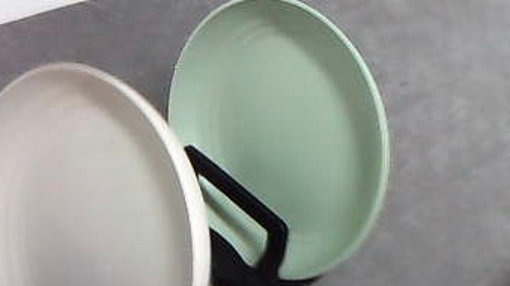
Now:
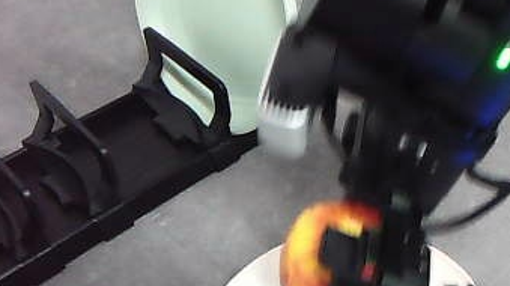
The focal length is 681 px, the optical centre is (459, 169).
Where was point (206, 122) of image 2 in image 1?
[250, 263]
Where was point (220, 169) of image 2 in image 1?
out of view
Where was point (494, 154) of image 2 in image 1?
out of view
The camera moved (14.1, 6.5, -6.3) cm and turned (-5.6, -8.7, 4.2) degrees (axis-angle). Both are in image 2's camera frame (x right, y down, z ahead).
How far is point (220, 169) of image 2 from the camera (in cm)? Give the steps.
Match in image 1: out of view, so can't triangulate
Depth ≈ 57.6 cm
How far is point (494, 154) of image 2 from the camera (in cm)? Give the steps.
Match in image 1: out of view, so can't triangulate
Depth ≈ 61.7 cm
